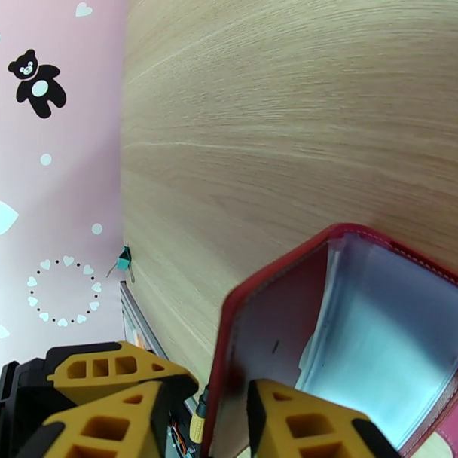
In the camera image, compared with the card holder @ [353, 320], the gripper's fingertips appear lower.
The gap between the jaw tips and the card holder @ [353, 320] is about 6.7 cm.
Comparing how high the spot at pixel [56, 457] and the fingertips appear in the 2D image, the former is lower.
